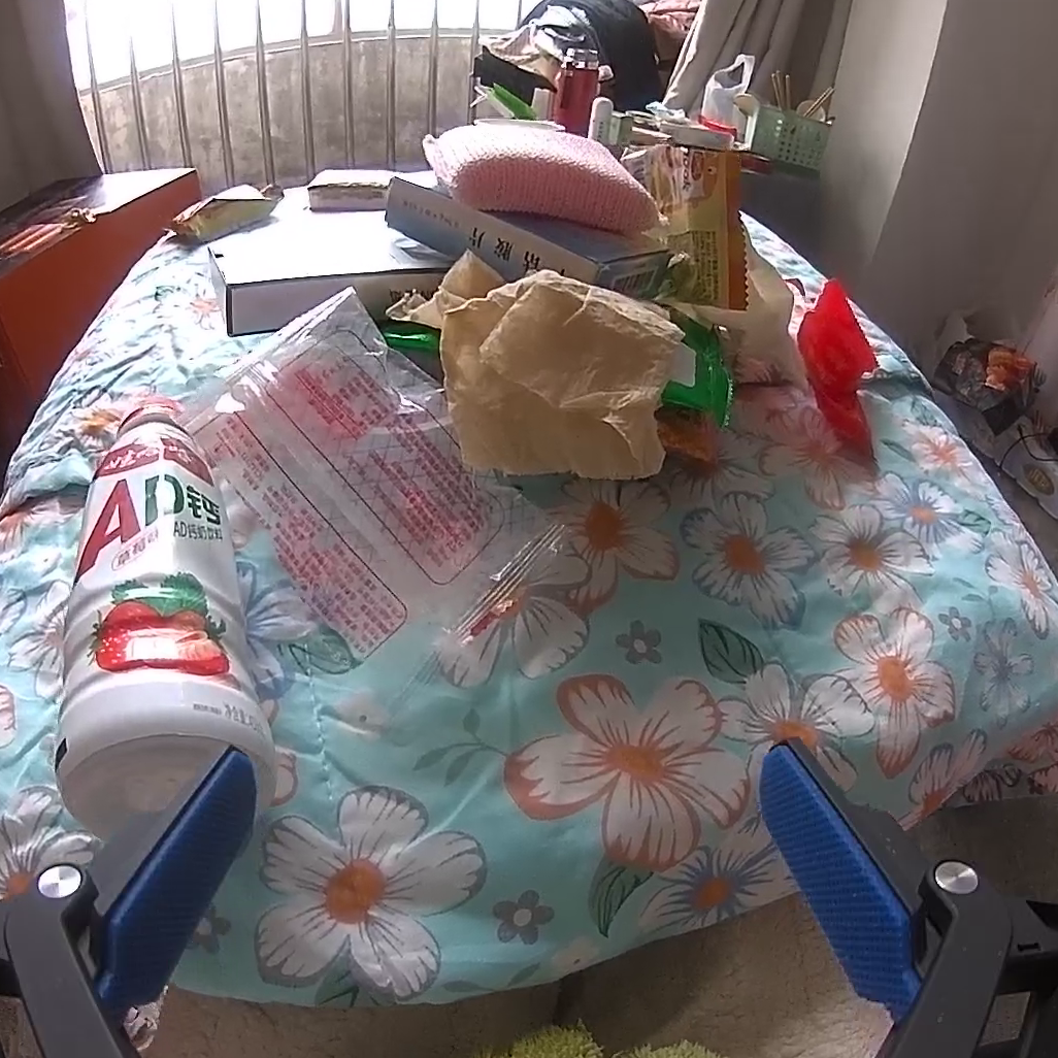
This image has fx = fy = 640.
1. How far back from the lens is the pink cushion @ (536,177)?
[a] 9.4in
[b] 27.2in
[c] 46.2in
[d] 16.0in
a
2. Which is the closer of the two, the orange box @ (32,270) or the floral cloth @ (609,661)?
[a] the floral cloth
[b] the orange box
a
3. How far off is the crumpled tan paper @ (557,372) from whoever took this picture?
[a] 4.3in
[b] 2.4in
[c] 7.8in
c
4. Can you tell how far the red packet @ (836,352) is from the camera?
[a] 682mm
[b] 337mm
b
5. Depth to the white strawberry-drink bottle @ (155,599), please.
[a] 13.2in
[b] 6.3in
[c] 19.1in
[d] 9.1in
b
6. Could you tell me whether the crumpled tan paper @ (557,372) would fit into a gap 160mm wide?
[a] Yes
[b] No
a
